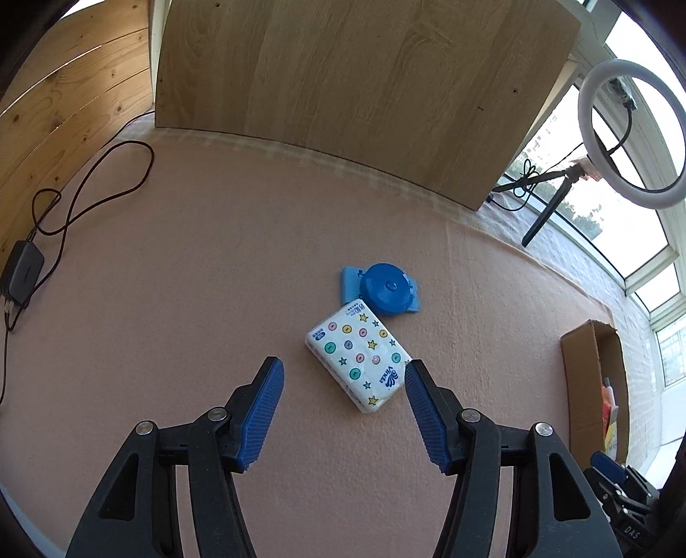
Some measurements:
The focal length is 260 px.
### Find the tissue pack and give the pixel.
x=359, y=355

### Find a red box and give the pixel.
I don't see any red box in this image.

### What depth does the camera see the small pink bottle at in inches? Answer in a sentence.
I don't see a small pink bottle.

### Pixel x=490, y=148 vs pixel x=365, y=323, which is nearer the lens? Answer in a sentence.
Checking pixel x=490, y=148 against pixel x=365, y=323, the one with less depth is pixel x=365, y=323.

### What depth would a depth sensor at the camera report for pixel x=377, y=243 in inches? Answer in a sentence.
The camera is separated from pixel x=377, y=243 by 11.0 inches.

